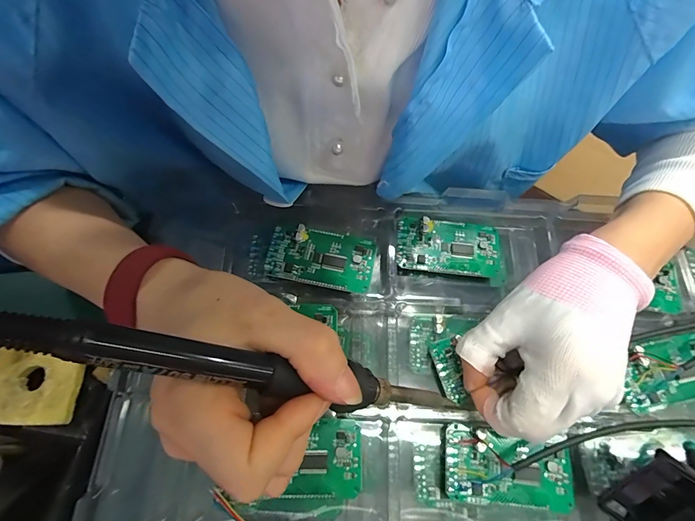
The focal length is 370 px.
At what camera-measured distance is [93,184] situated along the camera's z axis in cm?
23.5

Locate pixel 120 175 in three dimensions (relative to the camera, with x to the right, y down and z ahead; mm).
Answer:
(-149, -56, 243)

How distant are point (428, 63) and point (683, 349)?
0.251 meters

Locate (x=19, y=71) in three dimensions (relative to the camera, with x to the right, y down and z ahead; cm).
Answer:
(-15.2, -8.8, 17.2)

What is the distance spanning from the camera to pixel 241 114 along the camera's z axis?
7.35 inches

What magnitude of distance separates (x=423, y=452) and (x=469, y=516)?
49 mm

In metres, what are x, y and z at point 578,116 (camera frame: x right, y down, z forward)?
(0.147, -0.092, 0.236)

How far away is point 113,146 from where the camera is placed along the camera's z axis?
0.229 meters

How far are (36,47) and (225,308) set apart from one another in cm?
15.3

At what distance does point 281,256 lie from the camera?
10.13 inches

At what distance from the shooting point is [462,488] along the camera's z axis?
0.690ft

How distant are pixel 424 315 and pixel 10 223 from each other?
25.5 cm

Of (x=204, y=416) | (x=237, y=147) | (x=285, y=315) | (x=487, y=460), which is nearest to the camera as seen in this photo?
(x=204, y=416)

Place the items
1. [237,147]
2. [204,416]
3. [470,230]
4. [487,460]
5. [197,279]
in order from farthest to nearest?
[470,230], [487,460], [237,147], [197,279], [204,416]

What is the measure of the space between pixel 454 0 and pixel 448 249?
0.150m

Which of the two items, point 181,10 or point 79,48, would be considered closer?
point 181,10

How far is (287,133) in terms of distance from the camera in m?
0.231

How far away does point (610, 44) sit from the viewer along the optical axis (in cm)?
19.9

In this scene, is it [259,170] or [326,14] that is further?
[259,170]

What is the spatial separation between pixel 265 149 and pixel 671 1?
0.208 meters

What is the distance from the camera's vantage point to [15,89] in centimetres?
17.7

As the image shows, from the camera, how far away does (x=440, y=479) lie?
0.223 meters

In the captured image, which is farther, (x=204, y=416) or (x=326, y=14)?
(x=326, y=14)
